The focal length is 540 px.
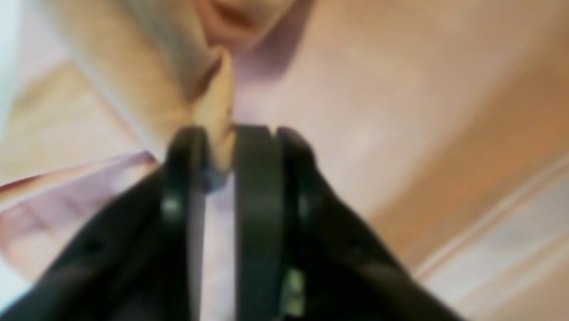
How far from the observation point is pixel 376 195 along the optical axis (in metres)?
0.138

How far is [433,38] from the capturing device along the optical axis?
0.126m

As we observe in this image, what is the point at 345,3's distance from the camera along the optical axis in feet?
0.430

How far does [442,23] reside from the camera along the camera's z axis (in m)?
0.125

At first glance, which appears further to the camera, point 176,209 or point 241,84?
point 241,84

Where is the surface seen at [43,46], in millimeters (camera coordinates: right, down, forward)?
(-76, -36, 165)

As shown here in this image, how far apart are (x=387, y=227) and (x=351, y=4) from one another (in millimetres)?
55

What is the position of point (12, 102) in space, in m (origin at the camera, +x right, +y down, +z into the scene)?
(-0.093, -0.020, 0.176)

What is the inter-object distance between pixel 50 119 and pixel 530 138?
13.8 centimetres

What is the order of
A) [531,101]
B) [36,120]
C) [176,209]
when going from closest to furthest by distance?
[176,209]
[531,101]
[36,120]

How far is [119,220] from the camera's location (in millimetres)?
90

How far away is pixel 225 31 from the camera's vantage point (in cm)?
13.2

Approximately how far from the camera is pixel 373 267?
0.272 ft

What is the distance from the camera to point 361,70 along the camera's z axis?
134mm

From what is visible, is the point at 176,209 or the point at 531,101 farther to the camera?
the point at 531,101

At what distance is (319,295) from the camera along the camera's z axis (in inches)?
3.56

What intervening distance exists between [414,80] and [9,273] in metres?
0.167

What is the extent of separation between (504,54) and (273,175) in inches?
2.39

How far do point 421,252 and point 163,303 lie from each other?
70 mm

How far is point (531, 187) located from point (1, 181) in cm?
16.5

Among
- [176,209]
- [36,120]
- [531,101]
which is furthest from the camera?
[36,120]

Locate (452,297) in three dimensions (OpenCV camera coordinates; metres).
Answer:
(0.041, 0.034, 0.135)

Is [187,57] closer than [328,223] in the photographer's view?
No
